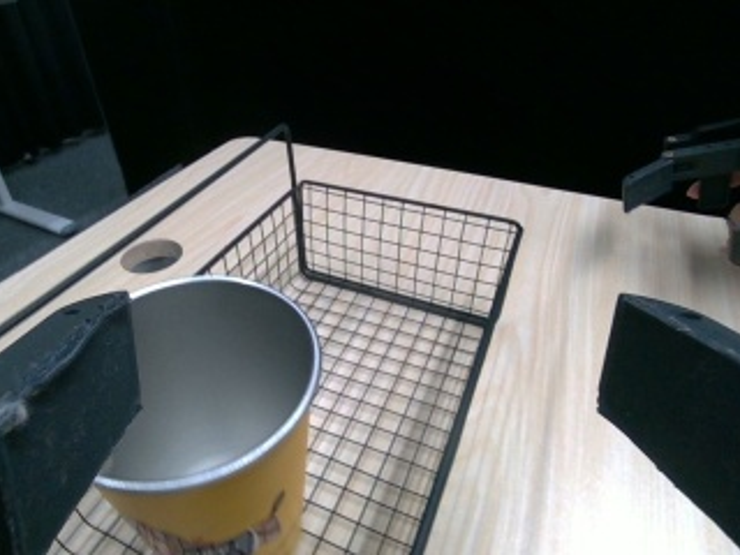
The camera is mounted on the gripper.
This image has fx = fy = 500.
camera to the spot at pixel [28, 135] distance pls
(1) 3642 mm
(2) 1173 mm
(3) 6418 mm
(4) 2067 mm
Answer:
4
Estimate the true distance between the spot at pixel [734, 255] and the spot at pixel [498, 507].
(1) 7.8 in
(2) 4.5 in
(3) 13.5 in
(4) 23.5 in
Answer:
1
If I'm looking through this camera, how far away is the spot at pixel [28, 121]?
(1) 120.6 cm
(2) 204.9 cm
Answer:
2
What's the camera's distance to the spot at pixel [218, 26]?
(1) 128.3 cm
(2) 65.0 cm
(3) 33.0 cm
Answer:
1
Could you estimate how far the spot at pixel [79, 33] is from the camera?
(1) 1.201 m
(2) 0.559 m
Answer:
1
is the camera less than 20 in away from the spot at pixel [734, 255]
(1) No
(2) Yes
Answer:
2
